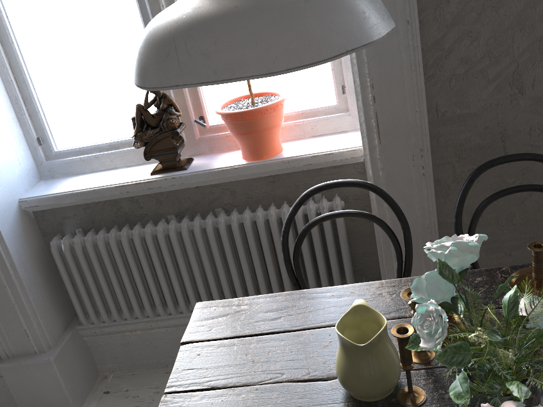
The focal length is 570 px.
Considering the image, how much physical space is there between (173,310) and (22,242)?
0.64m

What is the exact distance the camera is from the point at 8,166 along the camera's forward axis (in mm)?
2216

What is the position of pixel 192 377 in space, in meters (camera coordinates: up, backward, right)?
(-0.40, -1.33, -0.18)

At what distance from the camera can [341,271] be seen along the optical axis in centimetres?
229

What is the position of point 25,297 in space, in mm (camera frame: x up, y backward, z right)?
(-362, -2231, -949)

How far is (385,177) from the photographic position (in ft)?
6.04

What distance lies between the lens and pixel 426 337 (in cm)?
81

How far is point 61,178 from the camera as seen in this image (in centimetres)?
239

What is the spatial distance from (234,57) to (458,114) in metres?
1.28

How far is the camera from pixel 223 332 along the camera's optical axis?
147 cm

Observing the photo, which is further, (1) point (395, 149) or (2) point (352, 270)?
(2) point (352, 270)

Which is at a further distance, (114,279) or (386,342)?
(114,279)

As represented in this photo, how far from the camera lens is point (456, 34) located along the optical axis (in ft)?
5.46

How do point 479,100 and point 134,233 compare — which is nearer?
point 479,100

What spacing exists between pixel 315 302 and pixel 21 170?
1.42m

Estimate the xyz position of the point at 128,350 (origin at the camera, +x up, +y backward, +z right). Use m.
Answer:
(-0.66, -2.56, -0.64)

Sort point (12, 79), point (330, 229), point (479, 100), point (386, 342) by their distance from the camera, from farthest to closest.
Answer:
point (12, 79) → point (330, 229) → point (479, 100) → point (386, 342)

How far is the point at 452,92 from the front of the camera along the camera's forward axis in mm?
1735

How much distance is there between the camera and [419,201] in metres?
1.87

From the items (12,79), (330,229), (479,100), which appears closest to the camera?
(479,100)

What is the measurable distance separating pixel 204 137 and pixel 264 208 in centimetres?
38

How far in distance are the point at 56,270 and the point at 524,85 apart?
6.36 feet

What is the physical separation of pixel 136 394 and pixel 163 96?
127 cm
